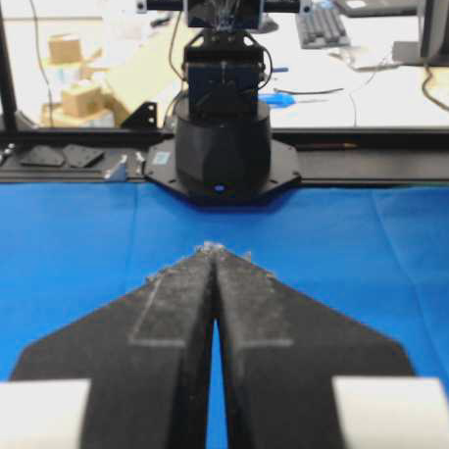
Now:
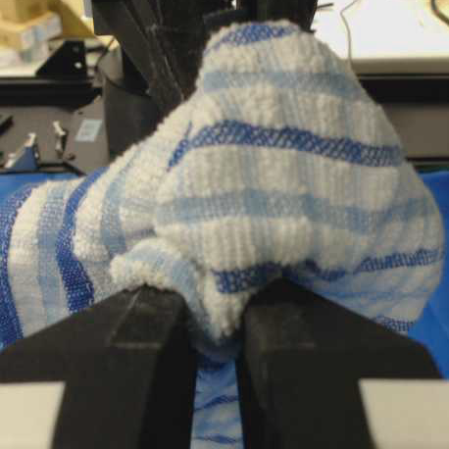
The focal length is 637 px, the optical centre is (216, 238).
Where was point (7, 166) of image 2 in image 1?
[105, 177]
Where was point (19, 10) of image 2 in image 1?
[79, 106]
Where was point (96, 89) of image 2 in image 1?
[164, 135]
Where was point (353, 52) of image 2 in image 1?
[358, 121]
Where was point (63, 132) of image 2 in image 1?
[143, 159]
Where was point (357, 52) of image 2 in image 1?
[361, 121]
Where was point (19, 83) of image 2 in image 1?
[107, 132]
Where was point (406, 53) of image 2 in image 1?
[400, 120]
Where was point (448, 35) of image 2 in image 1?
[435, 110]
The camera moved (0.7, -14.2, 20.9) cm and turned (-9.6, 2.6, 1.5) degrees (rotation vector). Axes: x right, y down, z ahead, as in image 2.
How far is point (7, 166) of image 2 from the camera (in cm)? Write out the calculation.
In image 1: (105, 177)
Lens distortion: small
Without the rotation = (105, 177) rotated by (9.6, -2.6, -1.5) degrees = (68, 69)
Disparity in y = 69 − 166 = -97 px
Pixels from centre = 69 − 238 = -169 px
Depth = (focal length × move down − pixels from centre × move ahead) / disparity = (637 × (-14.2) − (-169) × 20.9) / (-97) = (-9045.4 − (-3532.1)) / (-97) = -5513.3 / (-97) = 56.8 cm
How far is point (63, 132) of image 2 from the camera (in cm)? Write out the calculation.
In image 1: (143, 159)
Lens distortion: small
Without the rotation = (143, 159) rotated by (9.6, -2.6, -1.5) degrees = (107, 49)
Disparity in y = 49 − 132 = -83 px
Pixels from centre = 49 − 238 = -189 px
Depth = (focal length × move down − pixels from centre × move ahead) / disparity = (637 × (-14.2) − (-189) × 20.9) / (-83) = (-9045.4 − (-3950.1)) / (-83) = -5095.3 / (-83) = 61.4 cm
